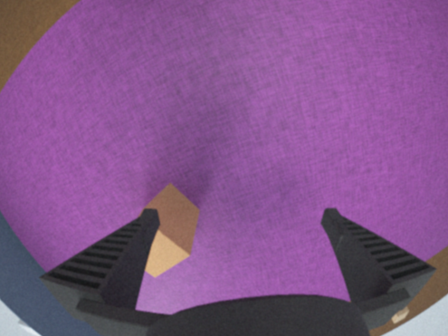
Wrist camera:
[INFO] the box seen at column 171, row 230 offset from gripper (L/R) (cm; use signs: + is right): -6.9
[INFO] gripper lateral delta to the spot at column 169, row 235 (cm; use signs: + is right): -7.0
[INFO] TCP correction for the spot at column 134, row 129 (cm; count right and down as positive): -13.1, -2.0
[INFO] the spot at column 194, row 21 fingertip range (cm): 23.1
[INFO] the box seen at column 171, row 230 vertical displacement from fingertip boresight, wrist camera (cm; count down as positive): +7.5
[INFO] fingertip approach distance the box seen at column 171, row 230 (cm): 7.7
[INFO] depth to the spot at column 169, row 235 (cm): 21.7
